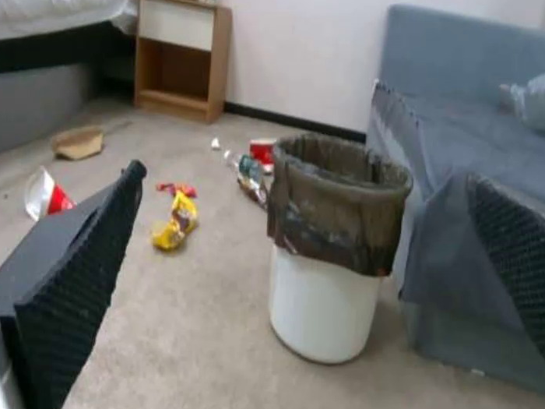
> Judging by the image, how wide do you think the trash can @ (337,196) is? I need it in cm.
20.7
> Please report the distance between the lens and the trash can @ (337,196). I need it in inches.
22.4
